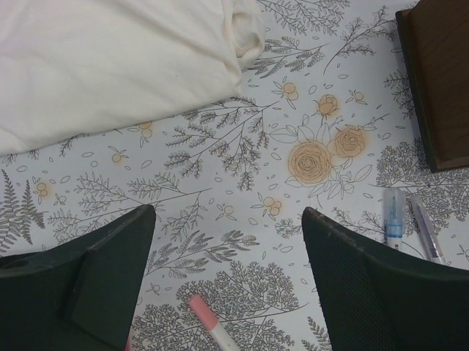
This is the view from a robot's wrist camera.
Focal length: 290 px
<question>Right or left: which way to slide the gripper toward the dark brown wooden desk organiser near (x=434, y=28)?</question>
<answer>right</answer>
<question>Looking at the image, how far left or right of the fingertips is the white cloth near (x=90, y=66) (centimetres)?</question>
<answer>12.4 cm to the left</answer>
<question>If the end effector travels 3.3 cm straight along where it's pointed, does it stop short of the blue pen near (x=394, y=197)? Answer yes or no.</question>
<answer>yes</answer>
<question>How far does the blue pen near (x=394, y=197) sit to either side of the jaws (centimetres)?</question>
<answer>14.5 cm to the right</answer>
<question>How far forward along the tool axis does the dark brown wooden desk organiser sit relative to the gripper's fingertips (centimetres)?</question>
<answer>about 15.0 cm</answer>
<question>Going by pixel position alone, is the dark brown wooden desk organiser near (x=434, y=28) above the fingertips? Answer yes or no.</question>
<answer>yes</answer>
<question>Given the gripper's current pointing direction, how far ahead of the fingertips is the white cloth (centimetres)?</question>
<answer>about 15.9 cm</answer>
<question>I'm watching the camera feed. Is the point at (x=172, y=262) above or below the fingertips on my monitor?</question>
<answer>below</answer>
